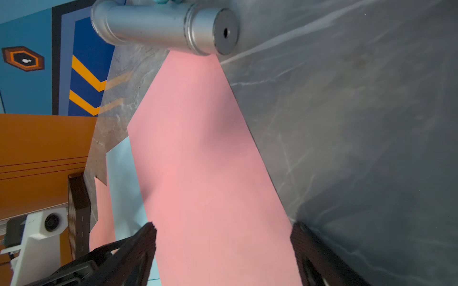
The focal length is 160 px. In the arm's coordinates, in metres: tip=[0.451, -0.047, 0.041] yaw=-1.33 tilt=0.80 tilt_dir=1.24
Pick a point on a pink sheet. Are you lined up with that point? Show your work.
Pink sheet: pixel (215, 211)
Going straight down, the gripper lands at: (253, 210)
Offset right in the image ≈ -0.038 m
Offset up in the image ≈ -0.013 m
Image right, in the arm's axes = (cos(yaw), sin(yaw)) = (cos(-1.33), sin(-1.33)) = (0.238, -0.971)
Image up, in the arm's axes = (-sin(yaw), cos(yaw)) = (0.971, 0.238)
Move = offset right * image right + offset up * image up = -0.038 * (0.238, -0.971) + (-0.013) * (0.971, 0.238) = (-0.022, 0.034) m
New position = tip + move = (0.451, -0.047) + (-0.022, 0.034) = (0.429, -0.013) m
Length of the move = sqrt((-0.022)^2 + 0.034^2) = 0.040 m
Lined up (within 0.02 m)? 0.040 >= 0.02, so no
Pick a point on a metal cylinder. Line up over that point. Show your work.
Metal cylinder: pixel (182, 27)
Going straight down, the gripper lands at: (253, 210)
Offset right in the image ≈ -0.041 m
Offset up in the image ≈ 0.123 m
Image right, in the arm's axes = (cos(yaw), sin(yaw)) = (cos(-1.33), sin(-1.33)) = (0.238, -0.971)
Image up, in the arm's axes = (-sin(yaw), cos(yaw)) = (0.971, 0.238)
Move = offset right * image right + offset up * image up = -0.041 * (0.238, -0.971) + 0.123 * (0.971, 0.238) = (0.110, 0.069) m
New position = tip + move = (0.451, -0.047) + (0.110, 0.069) = (0.561, 0.022) m
Length of the move = sqrt(0.110^2 + 0.069^2) = 0.130 m
Lined up before the move (within 0.02 m)? 0.130 >= 0.02, so no
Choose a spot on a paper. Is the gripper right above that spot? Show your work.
Paper: pixel (129, 213)
Going straight down, the gripper lands at: (253, 210)
Offset right in the image ≈ -0.254 m
Offset up in the image ≈ -0.089 m
Image right, in the arm's axes = (cos(yaw), sin(yaw)) = (cos(-1.33), sin(-1.33)) = (0.238, -0.971)
Image up, in the arm's axes = (-sin(yaw), cos(yaw)) = (0.971, 0.238)
Move = offset right * image right + offset up * image up = -0.254 * (0.238, -0.971) + (-0.089) * (0.971, 0.238) = (-0.147, 0.225) m
New position = tip + move = (0.451, -0.047) + (-0.147, 0.225) = (0.304, 0.178) m
Length of the move = sqrt((-0.147)^2 + 0.225^2) = 0.269 m
Lined up (within 0.02 m)? 0.269 >= 0.02, so no
